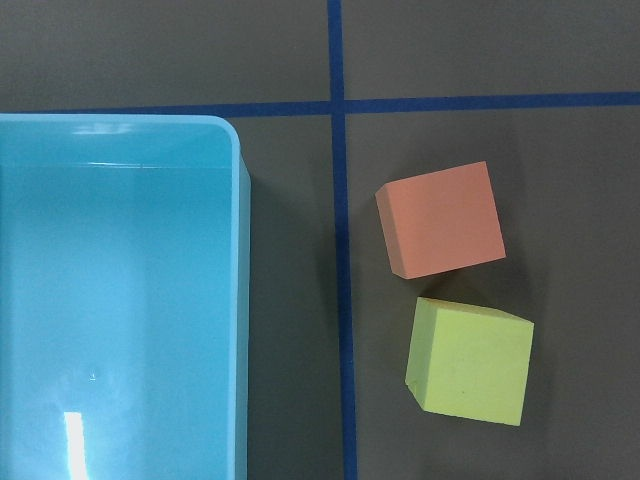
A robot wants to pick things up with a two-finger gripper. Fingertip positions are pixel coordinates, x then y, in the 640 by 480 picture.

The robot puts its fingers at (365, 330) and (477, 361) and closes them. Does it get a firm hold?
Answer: No

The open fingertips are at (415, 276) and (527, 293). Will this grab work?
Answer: No

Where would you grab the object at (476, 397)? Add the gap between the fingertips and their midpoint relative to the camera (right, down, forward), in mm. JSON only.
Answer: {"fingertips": [[479, 423], [484, 291]], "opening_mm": 89, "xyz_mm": [109, 78, 313]}

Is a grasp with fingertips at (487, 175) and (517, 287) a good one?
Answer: No

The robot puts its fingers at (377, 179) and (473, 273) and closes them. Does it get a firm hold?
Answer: Yes

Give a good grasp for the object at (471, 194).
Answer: [[367, 231], [498, 208]]

